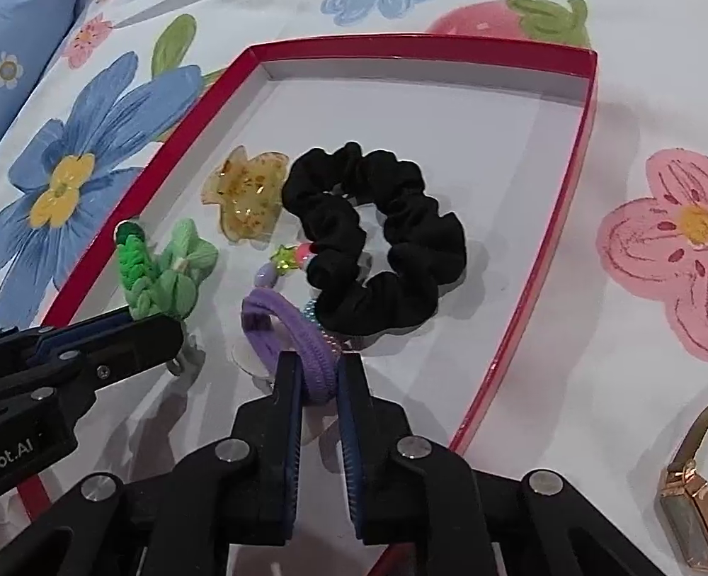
Depth reading at pixel (30, 429)?
8.3 centimeters
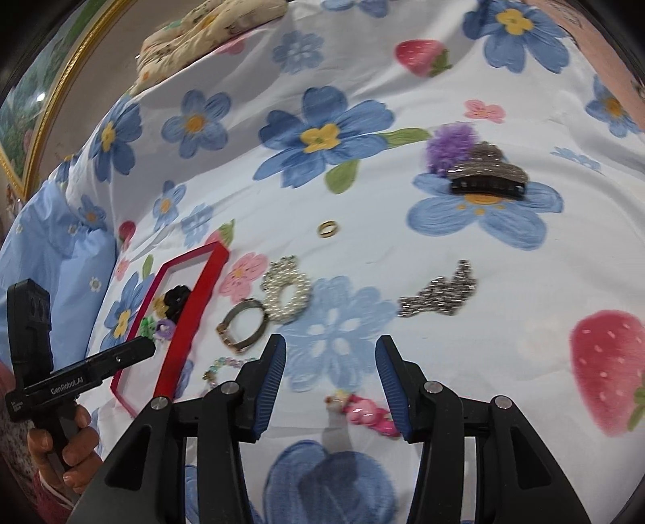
Depth reading at pixel (368, 317)?
20.1 centimeters
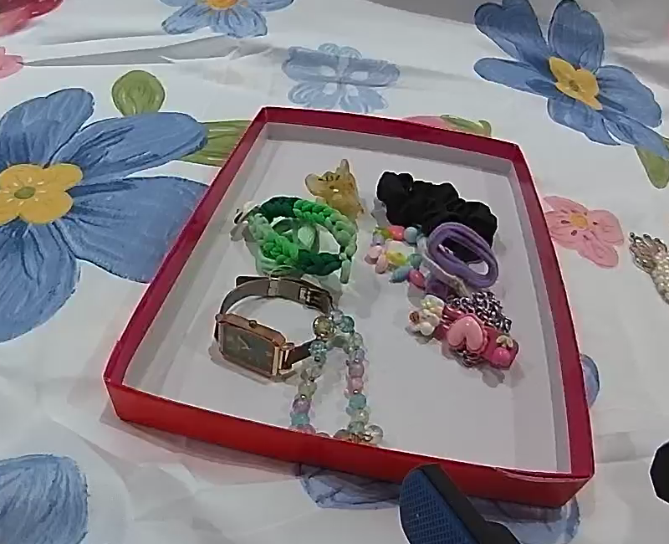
Depth reading at pixel (192, 341)?
24.7 centimeters
